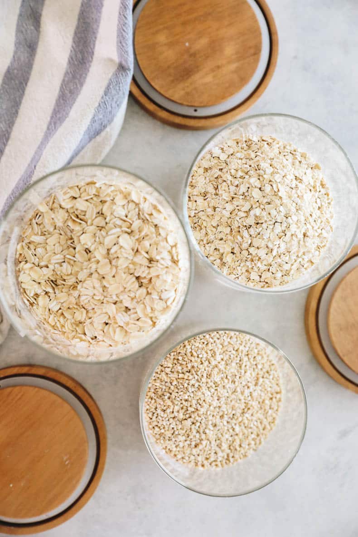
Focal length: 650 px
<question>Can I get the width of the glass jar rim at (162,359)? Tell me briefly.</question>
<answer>About 9.7cm, judging by the image.</answer>
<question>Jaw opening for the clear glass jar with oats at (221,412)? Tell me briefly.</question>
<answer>Approximately 9.9cm.</answer>
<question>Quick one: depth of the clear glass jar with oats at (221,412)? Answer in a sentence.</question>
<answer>It's 38.0cm away.</answer>
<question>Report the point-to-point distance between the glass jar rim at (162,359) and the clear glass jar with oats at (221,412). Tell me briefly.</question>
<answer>Best guess: 5.1cm.</answer>
